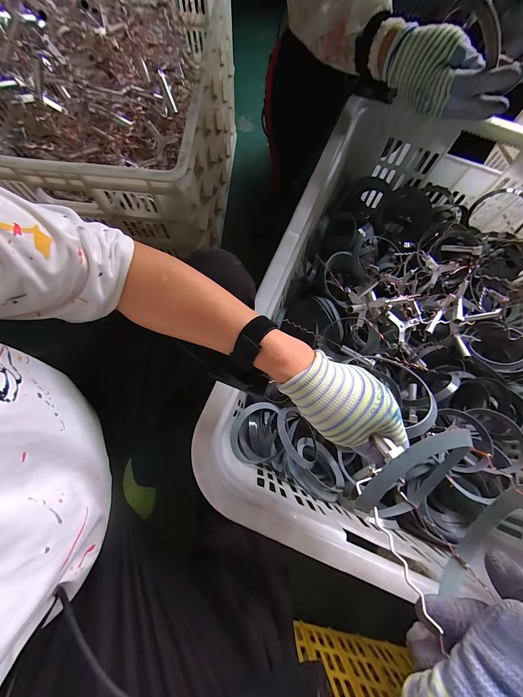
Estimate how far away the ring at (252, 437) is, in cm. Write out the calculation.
Opposite edges: (255, 402), (255, 465)
Real size ≈ 11.6 cm
Size in the image = 465 − 402 = 63 px
Focal length ≈ 270 px
Depth = focal length × real size ÷ size in the image = 270 × 11.6 ÷ 63 = 49.7 cm
